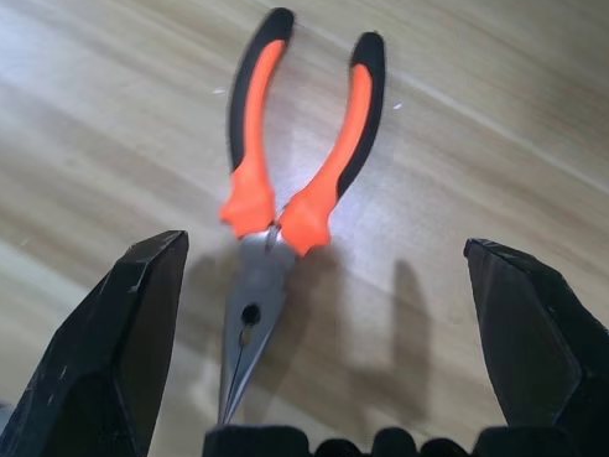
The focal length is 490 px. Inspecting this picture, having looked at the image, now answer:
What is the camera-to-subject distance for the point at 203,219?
198 mm

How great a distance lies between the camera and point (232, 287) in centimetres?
18.8

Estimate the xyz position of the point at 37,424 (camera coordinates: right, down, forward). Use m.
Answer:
(-0.038, 0.028, 0.069)

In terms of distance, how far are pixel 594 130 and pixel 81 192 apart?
0.216 metres

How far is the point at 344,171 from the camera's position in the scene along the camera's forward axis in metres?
0.193

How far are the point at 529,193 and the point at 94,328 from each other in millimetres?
181

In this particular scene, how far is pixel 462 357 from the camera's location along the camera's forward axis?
198mm

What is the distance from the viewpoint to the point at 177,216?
0.647 ft

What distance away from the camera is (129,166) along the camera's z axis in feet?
0.651

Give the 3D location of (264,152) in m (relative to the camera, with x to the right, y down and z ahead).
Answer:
(-0.016, -0.030, 0.194)

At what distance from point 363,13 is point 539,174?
10.1 centimetres

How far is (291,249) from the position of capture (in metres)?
0.189

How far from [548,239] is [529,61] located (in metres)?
0.077

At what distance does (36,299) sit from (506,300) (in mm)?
171

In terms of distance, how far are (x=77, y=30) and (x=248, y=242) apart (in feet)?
0.386

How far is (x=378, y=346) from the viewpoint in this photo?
0.645 feet

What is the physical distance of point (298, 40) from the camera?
209 millimetres

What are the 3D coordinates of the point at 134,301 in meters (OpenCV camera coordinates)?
(-0.033, 0.014, 0.093)
